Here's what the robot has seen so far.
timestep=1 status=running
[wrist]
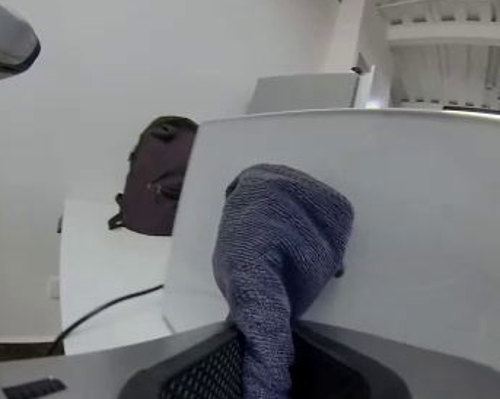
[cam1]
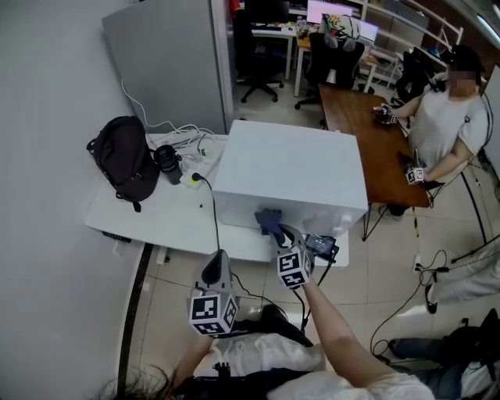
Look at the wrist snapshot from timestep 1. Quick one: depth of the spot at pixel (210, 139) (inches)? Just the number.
8.3

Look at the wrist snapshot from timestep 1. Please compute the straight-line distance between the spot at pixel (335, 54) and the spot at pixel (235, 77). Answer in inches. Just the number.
37.6

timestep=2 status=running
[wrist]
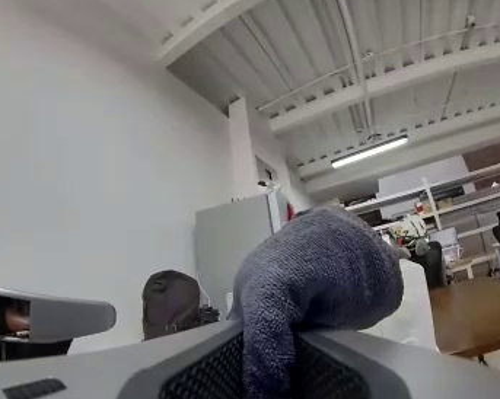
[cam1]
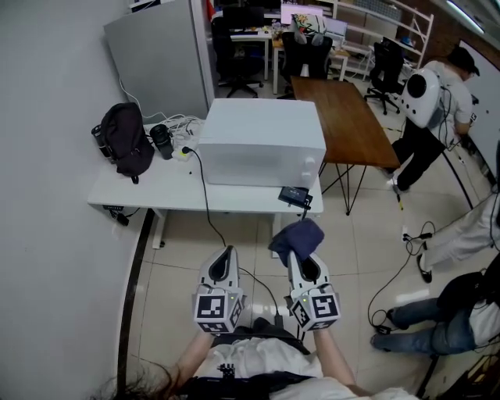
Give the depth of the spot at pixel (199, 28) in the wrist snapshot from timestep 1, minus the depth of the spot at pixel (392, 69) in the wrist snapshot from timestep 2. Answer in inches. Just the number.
-46.8

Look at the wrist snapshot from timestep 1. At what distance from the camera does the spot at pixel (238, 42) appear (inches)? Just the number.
39.7

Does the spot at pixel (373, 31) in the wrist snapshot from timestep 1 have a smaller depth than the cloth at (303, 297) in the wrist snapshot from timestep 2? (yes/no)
No.

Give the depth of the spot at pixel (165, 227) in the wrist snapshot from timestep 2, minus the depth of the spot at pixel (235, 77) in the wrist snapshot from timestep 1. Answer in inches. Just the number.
9.8

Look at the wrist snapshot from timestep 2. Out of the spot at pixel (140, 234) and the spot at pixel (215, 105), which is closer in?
spot at pixel (140, 234)

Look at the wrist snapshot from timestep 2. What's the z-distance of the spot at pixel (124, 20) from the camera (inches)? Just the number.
53.7

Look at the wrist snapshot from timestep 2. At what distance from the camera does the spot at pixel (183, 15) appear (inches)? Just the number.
56.9

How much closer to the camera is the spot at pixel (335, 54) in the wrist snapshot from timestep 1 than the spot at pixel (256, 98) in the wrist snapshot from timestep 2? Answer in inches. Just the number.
39.8

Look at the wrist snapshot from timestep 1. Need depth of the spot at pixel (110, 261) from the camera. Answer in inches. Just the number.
15.5

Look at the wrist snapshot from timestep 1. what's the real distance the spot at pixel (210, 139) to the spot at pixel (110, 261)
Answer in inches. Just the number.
13.8

